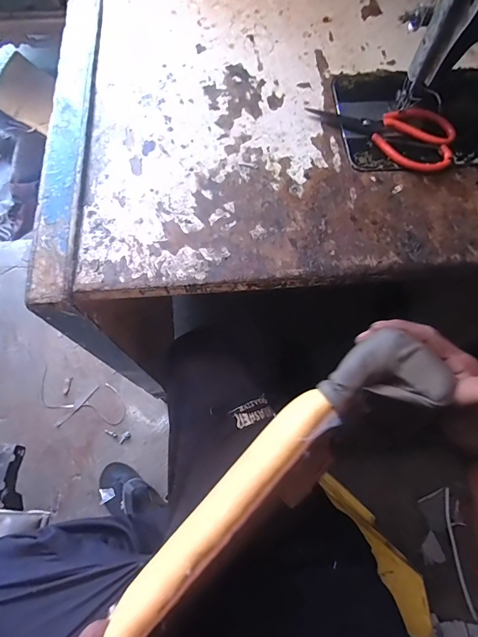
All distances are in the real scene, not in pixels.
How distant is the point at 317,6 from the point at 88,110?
16.13 inches

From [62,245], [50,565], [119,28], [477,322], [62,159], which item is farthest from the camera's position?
[477,322]

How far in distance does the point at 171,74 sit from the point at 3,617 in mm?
795

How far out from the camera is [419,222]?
0.443 metres

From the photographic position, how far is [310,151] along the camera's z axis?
0.482 metres

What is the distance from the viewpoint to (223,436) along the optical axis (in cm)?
48.5

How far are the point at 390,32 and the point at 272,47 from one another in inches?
7.20

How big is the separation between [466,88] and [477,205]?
0.648 ft

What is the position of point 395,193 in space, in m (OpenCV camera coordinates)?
(0.202, -0.161, 0.460)

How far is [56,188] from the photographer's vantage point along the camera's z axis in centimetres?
44.6

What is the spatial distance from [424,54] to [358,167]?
0.446 feet

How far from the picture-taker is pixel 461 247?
0.431m

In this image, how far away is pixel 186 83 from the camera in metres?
0.528

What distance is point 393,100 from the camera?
50.2 cm

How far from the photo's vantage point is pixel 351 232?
1.429 ft

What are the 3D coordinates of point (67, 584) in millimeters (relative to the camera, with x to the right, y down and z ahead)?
(-238, 370, 497)

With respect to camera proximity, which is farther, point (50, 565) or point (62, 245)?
point (50, 565)

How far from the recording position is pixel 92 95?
20.10 inches

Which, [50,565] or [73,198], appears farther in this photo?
[50,565]

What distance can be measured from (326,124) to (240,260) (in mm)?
246

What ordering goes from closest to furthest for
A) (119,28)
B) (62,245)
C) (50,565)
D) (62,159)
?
(62,245)
(62,159)
(50,565)
(119,28)

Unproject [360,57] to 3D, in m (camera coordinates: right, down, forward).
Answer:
(0.184, -0.396, 0.541)
